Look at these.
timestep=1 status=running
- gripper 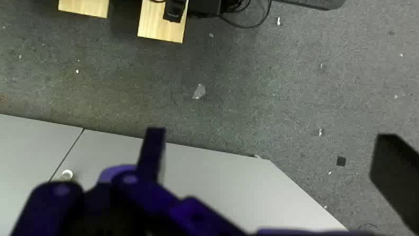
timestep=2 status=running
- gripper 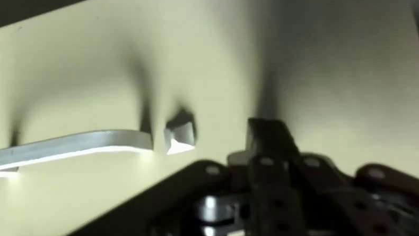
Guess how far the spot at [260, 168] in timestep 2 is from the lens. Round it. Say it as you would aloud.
Twelve centimetres.

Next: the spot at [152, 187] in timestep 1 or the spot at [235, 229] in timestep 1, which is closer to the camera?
The spot at [235, 229] in timestep 1.

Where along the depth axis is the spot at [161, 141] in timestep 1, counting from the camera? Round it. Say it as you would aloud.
Fourteen centimetres.

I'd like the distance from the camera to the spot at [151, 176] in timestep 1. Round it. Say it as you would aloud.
Twelve centimetres.

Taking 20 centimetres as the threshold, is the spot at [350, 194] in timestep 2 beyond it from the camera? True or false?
False.

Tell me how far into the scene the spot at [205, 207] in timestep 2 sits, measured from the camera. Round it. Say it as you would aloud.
Twelve centimetres.

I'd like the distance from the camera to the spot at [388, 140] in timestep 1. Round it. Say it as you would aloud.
Fifteen centimetres.

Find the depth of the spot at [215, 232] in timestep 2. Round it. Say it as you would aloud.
Twelve centimetres.

